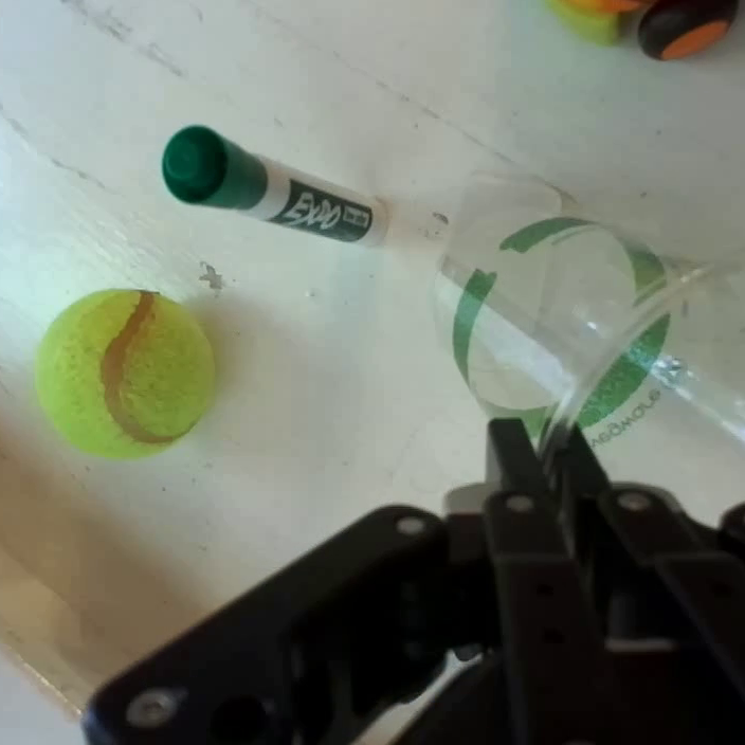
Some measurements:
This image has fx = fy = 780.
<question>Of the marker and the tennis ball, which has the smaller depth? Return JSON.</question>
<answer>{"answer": "marker"}</answer>
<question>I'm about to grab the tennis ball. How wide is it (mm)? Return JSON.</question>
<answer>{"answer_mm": 60}</answer>
